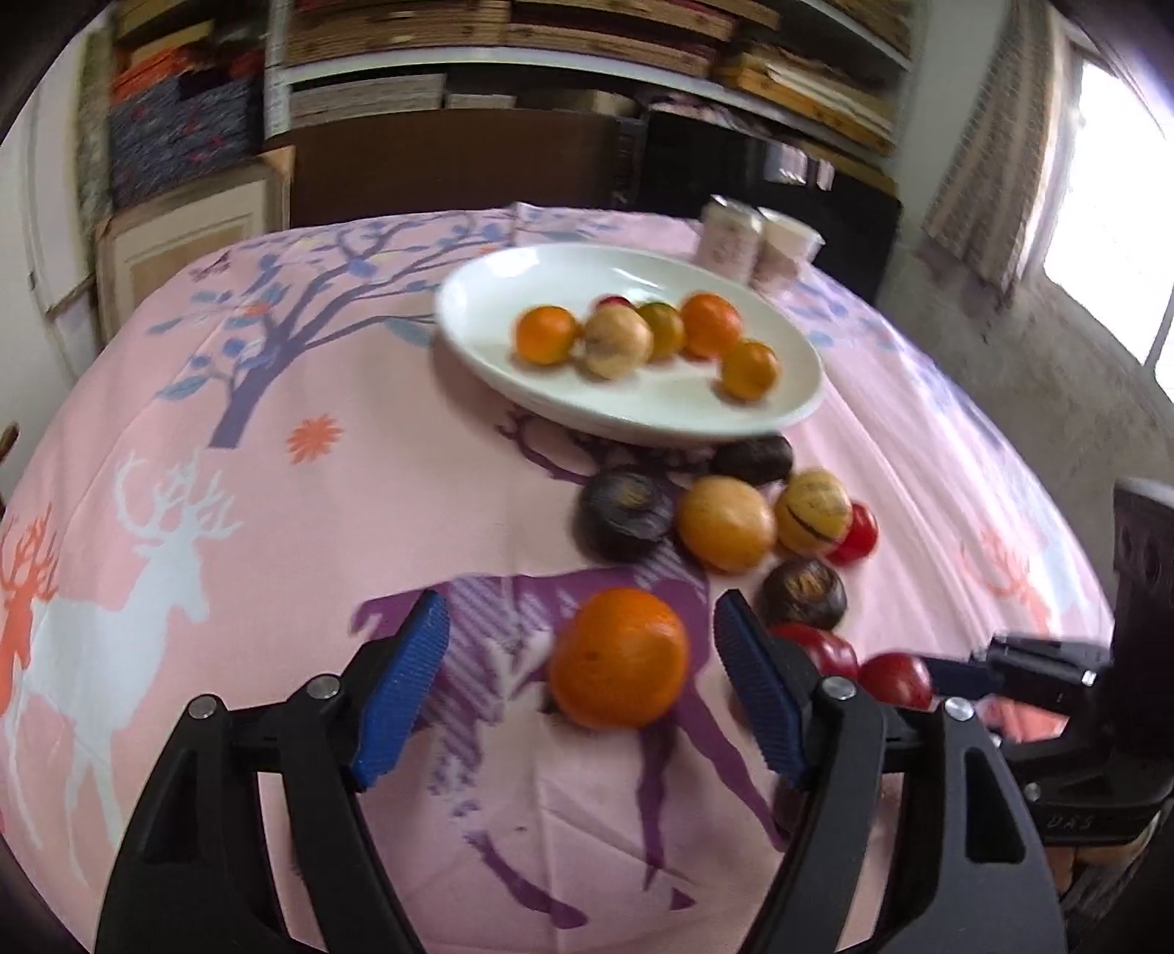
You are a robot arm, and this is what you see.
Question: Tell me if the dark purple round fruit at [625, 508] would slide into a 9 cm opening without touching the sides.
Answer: Yes

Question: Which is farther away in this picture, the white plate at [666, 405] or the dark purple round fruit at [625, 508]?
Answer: white plate

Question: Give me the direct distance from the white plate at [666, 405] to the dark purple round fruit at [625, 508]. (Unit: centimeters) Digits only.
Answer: 9.6

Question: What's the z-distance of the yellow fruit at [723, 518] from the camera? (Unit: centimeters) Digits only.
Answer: 17.4

